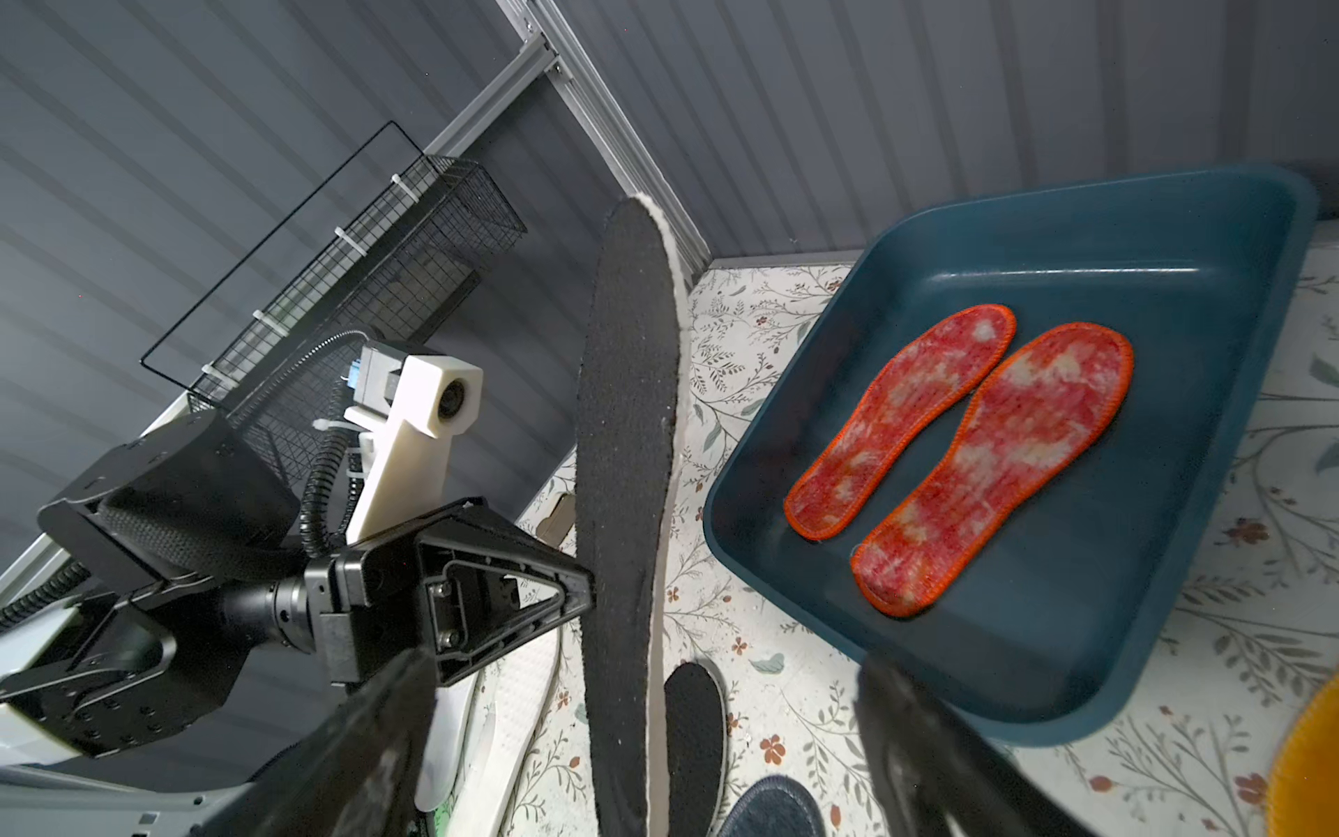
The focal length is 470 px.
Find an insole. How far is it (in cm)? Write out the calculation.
Location: (1043, 405)
Endpoints: (861, 589), (1116, 332)
Size in the image = sqrt((1116 - 861)^2 + (589 - 332)^2) = 362 px
Real size: about 23.6 cm
Distance = focal length * real size / size in the image = 470 * 23.6 / 362 = 30.6 cm
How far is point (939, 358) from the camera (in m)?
0.387
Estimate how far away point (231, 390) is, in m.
0.525
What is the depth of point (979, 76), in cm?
36.9
